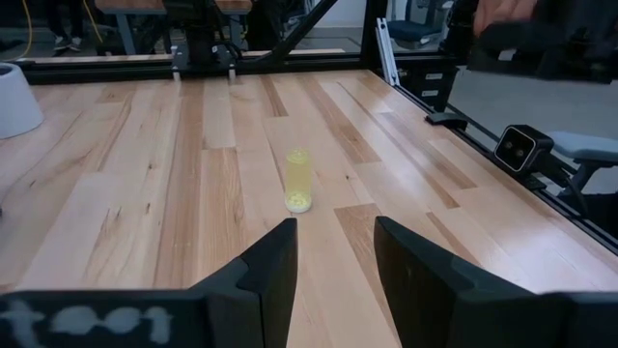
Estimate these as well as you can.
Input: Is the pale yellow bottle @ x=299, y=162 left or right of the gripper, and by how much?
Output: I'd say 2.1 cm left.
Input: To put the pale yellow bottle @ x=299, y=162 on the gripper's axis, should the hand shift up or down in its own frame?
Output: Go down.
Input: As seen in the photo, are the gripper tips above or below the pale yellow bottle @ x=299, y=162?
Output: In the photo, the gripper tips are below the pale yellow bottle @ x=299, y=162.
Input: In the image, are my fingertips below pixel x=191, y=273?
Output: No.
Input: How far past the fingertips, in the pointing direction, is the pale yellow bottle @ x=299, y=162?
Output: Around 17.1 cm forward.
